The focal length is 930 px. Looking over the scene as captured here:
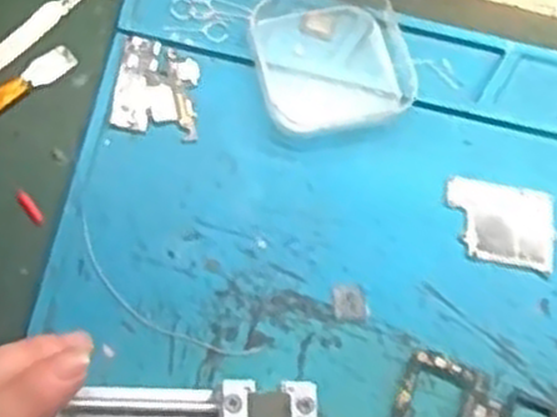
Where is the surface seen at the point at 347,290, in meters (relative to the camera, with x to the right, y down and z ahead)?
(0.026, 0.032, 0.382)

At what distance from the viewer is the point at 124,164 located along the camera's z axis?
381mm

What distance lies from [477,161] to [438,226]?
0.035 m

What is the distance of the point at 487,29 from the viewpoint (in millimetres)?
434

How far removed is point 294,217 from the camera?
38.9 cm

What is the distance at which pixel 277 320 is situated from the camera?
37.4cm

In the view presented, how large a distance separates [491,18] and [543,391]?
16.5 centimetres

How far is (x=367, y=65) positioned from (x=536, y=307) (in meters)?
0.120

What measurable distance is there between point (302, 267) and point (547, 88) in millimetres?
139

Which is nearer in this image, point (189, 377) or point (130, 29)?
point (189, 377)

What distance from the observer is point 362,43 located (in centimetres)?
41.3

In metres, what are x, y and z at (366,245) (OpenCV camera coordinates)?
(0.035, 0.014, 0.390)

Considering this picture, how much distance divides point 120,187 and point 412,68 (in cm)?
13.7

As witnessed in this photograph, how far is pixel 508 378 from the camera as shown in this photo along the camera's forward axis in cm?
38.2

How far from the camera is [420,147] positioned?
1.335 ft

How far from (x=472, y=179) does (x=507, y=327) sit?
6.2 centimetres

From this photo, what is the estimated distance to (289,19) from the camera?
1.343ft

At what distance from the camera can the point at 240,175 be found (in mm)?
390

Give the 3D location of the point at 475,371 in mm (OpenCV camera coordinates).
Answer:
(74, 62, 381)
